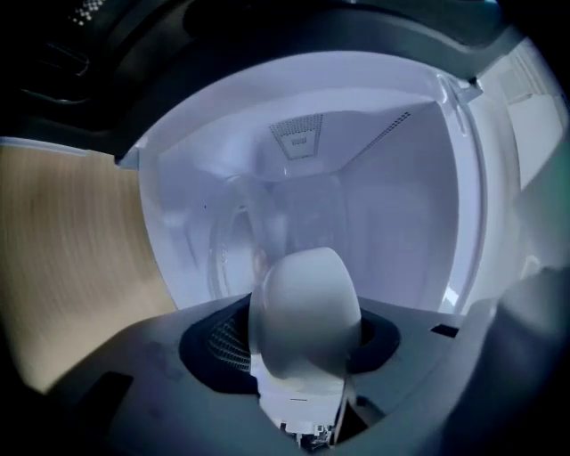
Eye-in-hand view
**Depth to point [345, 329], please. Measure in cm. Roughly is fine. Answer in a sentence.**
In camera coordinates, point [345, 329] has a depth of 6 cm.

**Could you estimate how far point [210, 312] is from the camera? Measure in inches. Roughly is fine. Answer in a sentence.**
Point [210, 312] is at a depth of 3 in.

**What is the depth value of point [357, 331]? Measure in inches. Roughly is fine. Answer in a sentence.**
Point [357, 331] is at a depth of 2 in.

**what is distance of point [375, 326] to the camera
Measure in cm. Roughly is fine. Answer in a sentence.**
Point [375, 326] has a depth from the camera of 6 cm.

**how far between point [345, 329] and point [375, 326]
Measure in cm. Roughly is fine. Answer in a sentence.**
distance from point [345, 329] to point [375, 326] is roughly 2 cm

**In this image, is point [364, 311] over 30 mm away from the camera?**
yes

